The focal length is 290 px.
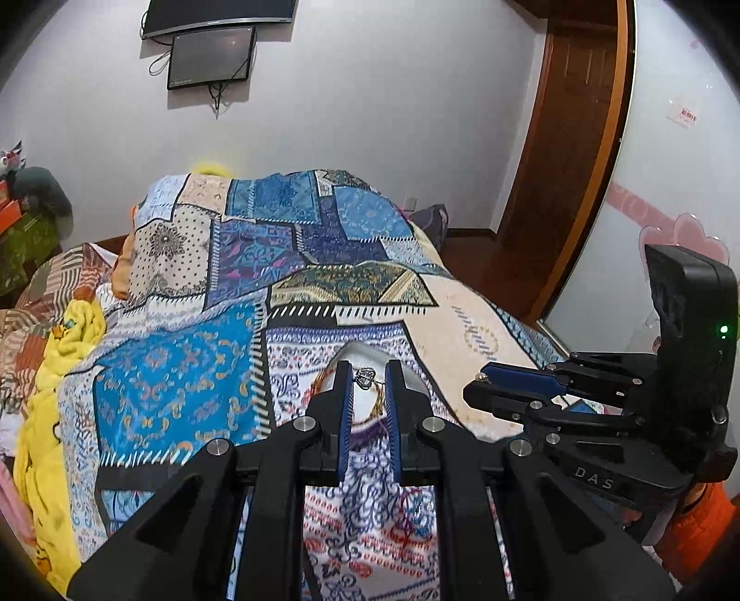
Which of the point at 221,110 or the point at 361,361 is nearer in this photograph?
the point at 361,361

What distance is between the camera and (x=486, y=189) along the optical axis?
6.396ft

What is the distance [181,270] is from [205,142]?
3.334 ft

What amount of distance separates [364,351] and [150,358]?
23.8cm

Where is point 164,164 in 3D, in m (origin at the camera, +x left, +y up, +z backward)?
(1.028, 0.666, -1.020)

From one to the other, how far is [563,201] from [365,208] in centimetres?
147.9

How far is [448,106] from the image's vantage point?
1406 millimetres

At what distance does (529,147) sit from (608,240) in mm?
1212

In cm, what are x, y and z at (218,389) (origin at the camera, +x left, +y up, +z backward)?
(15.0, -9.0, -24.2)

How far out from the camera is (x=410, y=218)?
1652 millimetres

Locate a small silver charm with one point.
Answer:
(365, 377)

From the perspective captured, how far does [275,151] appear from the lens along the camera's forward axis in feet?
4.12

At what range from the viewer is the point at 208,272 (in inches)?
19.63

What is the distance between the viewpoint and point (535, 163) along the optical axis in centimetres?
162.2

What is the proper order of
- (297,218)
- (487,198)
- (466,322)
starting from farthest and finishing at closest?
(487,198), (297,218), (466,322)

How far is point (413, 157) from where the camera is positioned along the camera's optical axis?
5.169 ft

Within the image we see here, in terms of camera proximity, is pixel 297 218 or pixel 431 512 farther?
pixel 297 218

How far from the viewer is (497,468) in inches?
2.43
